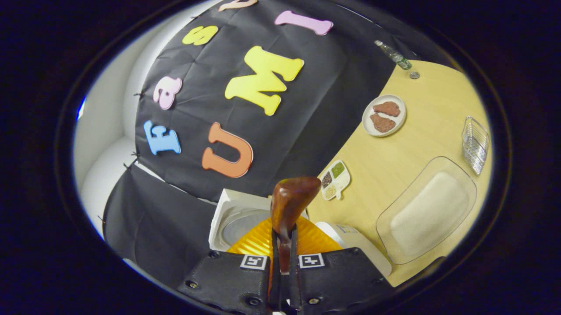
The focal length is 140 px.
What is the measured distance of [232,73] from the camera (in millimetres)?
562

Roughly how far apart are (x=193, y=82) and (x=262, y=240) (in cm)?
90.1

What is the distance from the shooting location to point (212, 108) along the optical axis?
0.657 meters

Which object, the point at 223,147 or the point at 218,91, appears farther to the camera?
the point at 223,147

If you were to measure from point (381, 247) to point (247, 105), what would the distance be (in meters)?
0.855

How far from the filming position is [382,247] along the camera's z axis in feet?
0.769

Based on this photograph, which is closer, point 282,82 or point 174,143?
point 282,82

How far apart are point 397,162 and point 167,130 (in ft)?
4.005

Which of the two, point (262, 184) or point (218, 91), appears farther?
point (262, 184)

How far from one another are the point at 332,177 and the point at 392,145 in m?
0.319

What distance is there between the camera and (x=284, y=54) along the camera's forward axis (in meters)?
0.499

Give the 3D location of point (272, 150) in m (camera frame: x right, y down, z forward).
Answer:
(-0.049, -0.064, 0.766)

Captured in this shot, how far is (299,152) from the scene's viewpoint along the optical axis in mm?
762

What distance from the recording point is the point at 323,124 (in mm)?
672

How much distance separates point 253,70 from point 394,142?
2.341 ft

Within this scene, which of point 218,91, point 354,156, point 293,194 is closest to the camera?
point 293,194

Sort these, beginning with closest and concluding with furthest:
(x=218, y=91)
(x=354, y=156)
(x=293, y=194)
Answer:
(x=293, y=194) < (x=354, y=156) < (x=218, y=91)

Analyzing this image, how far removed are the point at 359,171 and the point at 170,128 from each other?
1.096 metres

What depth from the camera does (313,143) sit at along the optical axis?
72.9 centimetres

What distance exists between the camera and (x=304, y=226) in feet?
0.366

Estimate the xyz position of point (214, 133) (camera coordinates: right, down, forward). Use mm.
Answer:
(-386, -178, 723)

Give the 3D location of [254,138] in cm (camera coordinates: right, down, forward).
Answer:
(-14.8, -13.6, 74.0)

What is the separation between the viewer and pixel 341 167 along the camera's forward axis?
58.5cm
